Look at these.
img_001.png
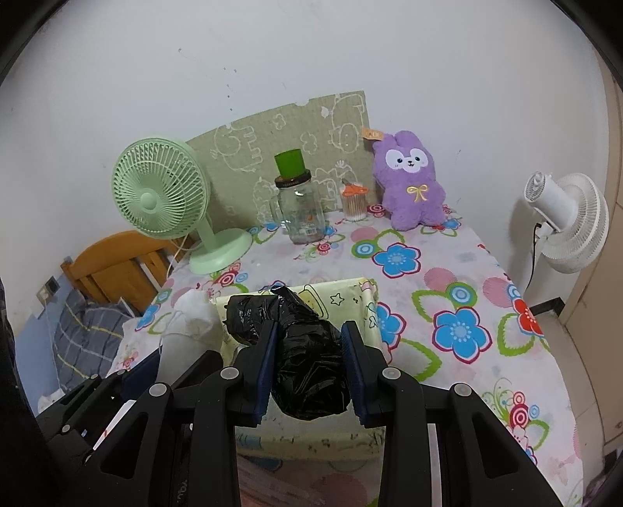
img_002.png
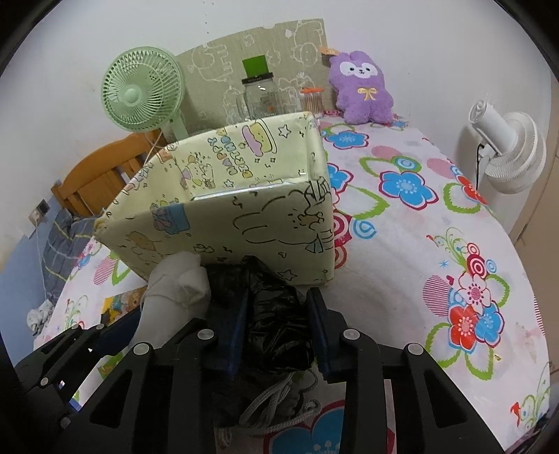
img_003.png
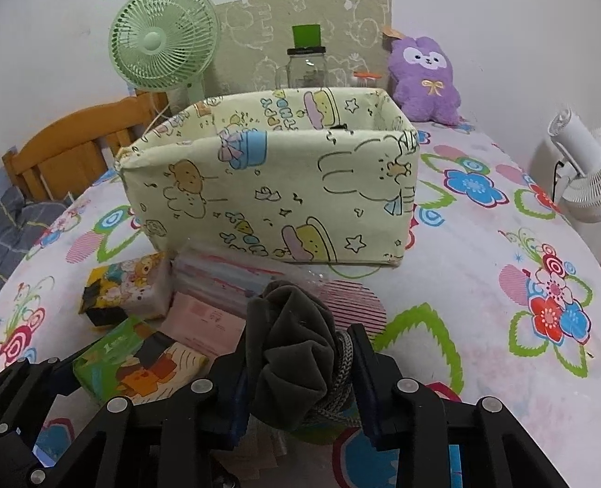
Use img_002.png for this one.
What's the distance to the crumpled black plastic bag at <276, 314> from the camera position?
4.4 inches.
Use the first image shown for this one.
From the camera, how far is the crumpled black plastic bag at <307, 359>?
4.2 inches.
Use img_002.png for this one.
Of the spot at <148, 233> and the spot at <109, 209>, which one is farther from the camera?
The spot at <109, 209>.
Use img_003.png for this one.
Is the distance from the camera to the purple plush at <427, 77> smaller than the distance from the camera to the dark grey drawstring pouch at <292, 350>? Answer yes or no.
No.
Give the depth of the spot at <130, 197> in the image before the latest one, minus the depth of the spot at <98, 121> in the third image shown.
-17.6 inches.
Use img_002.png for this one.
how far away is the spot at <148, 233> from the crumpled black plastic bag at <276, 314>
4.0 inches.
